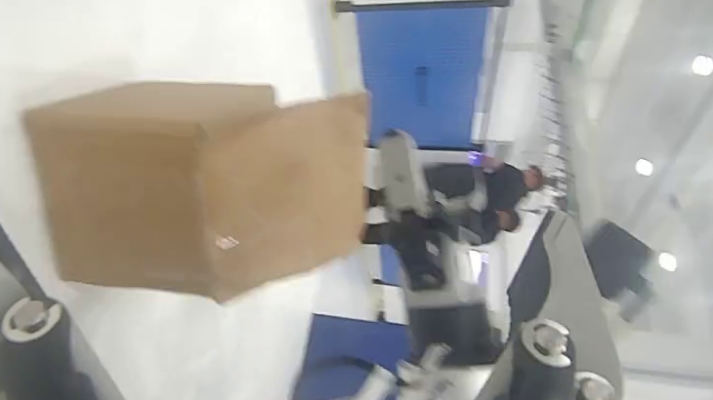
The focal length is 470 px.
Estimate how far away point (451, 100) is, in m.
3.799
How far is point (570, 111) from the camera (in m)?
5.823
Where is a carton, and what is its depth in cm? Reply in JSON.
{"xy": [189, 191], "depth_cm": 16.7}
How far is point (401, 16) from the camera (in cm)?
332.1
